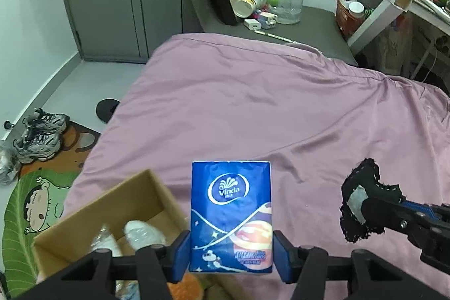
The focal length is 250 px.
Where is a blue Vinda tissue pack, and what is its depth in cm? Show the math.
Location: (231, 215)
Endpoints: (230, 161), (230, 272)
Apparent size = 272 - 161 = 111 px
True size ≈ 6.8 cm
Distance from the camera = focal length × true size / apparent size = 250 × 6.8 / 111 = 15.3 cm
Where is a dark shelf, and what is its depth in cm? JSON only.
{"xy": [302, 22], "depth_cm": 70.3}
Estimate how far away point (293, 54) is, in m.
0.48
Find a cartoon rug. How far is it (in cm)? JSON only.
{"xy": [37, 201], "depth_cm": 76.1}
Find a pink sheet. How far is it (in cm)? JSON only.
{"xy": [269, 105], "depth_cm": 41.1}
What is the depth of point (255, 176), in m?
0.15
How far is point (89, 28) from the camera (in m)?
1.05
